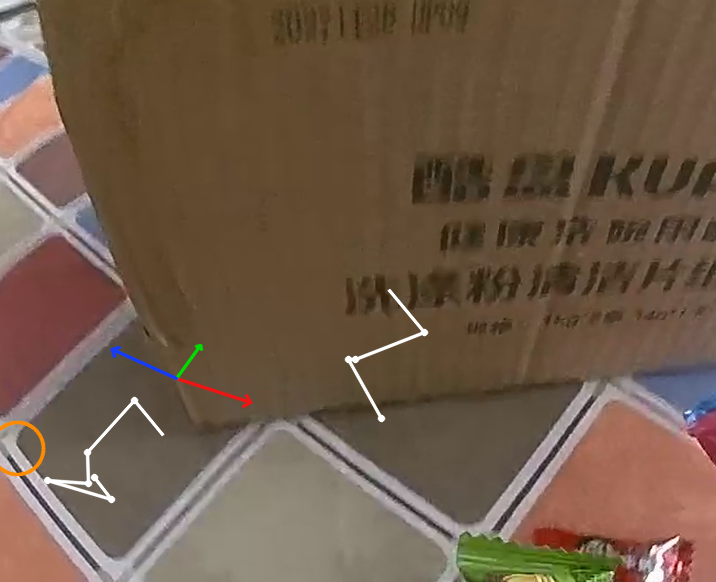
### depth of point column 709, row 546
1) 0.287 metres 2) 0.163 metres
2) 0.163 metres

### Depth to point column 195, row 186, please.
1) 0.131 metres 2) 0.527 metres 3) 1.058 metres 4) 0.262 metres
1) 0.131 metres

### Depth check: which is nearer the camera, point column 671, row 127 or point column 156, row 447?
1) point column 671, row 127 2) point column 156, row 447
1) point column 671, row 127

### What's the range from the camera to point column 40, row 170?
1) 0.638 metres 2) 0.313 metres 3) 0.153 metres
2) 0.313 metres

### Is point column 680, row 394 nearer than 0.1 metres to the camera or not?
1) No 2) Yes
1) No

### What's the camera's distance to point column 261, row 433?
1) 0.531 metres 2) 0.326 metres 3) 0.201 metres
3) 0.201 metres

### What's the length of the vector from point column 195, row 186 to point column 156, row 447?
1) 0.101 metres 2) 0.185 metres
1) 0.101 metres

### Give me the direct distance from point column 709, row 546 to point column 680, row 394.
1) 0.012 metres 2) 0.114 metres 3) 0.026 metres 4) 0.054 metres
4) 0.054 metres

